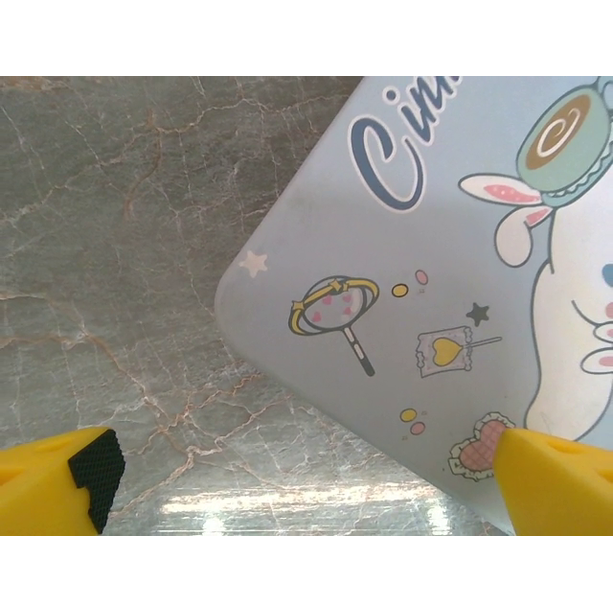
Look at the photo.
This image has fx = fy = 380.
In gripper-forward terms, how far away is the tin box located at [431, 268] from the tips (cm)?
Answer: 1.7 cm
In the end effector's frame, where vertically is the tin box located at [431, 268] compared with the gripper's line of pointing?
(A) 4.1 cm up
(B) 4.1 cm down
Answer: (A)
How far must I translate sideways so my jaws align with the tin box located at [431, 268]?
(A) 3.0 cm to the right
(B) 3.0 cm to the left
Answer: (A)
